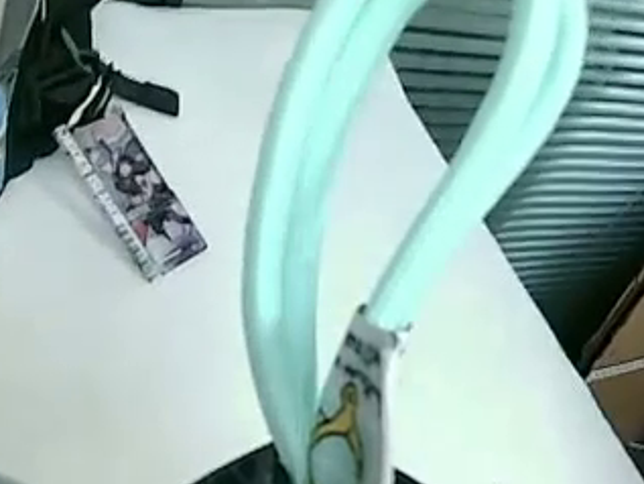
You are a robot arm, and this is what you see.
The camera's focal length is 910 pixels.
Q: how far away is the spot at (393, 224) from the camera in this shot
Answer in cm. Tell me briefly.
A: Roughly 62.0cm.
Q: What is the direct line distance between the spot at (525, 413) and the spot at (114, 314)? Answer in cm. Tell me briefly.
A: 25.0cm
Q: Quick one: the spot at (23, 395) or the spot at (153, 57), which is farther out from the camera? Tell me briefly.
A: The spot at (153, 57), I'd say.
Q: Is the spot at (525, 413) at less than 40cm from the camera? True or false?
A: false
